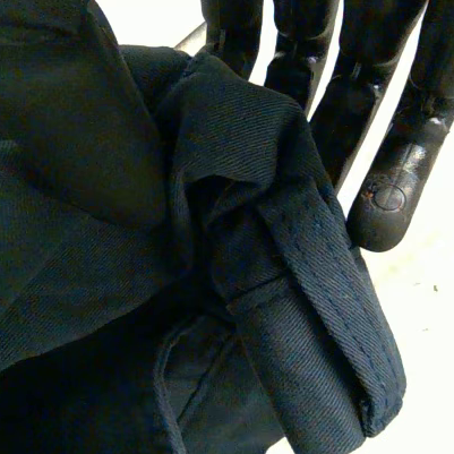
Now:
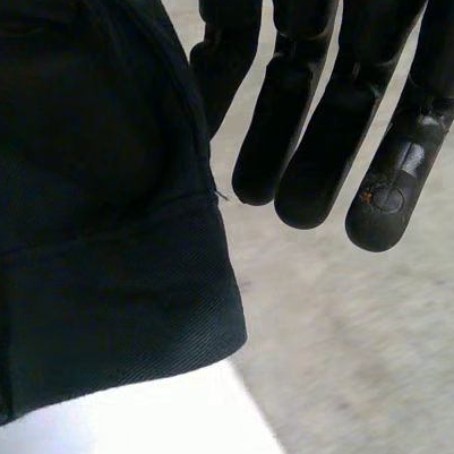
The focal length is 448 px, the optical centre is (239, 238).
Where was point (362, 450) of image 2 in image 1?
out of view
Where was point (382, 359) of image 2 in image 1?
out of view
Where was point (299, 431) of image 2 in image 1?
out of view
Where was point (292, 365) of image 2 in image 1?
out of view
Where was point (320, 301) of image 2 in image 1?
out of view
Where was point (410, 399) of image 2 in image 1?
out of view
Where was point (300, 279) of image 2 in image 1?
out of view
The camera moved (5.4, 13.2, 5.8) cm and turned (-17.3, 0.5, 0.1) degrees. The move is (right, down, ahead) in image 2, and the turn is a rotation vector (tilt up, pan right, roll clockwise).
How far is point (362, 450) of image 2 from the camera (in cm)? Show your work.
Same point in image 1: out of view, so can't triangulate
Estimated depth ~ 55.2 cm
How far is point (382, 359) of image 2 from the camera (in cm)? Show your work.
Same point in image 1: out of view, so can't triangulate
Estimated depth ~ 54.5 cm
